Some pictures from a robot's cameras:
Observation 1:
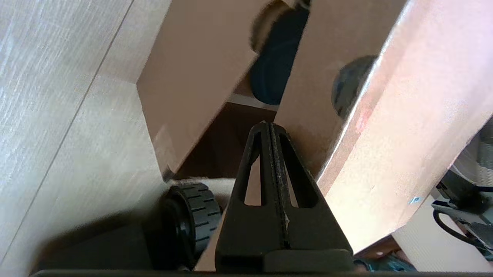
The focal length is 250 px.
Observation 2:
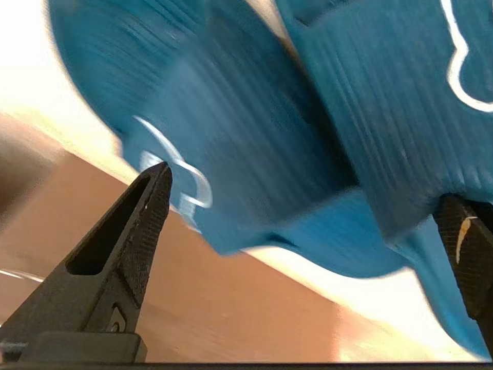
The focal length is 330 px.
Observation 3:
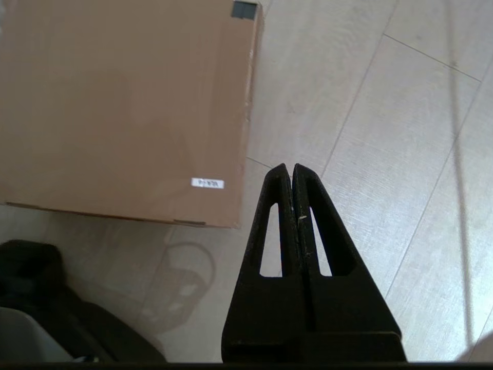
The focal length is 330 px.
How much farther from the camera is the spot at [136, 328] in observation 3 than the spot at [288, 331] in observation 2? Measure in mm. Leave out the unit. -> 257
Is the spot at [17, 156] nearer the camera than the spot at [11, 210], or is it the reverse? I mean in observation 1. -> spot at [17, 156]
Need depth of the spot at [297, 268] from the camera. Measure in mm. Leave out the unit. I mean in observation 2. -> 341
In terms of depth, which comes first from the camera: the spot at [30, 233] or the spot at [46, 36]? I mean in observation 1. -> spot at [46, 36]
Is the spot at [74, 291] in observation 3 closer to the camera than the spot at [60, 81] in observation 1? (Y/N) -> N
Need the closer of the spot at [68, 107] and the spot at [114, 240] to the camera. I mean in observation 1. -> spot at [68, 107]
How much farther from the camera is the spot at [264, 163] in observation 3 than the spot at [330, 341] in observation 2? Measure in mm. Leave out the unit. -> 199
